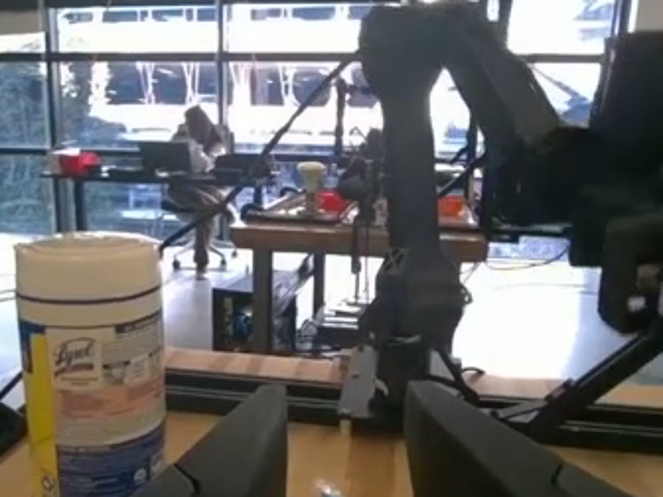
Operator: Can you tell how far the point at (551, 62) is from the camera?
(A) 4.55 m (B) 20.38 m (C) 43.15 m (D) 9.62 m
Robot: A
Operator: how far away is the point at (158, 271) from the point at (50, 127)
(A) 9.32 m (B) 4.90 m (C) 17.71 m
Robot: B
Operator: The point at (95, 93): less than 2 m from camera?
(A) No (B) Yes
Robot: A
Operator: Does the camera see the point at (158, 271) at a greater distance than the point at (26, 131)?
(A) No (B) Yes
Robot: A
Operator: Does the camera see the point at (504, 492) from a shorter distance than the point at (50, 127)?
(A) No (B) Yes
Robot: B
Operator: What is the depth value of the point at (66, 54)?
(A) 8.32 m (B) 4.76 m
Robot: B
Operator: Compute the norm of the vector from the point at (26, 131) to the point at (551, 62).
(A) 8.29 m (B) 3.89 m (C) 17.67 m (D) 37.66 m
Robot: B
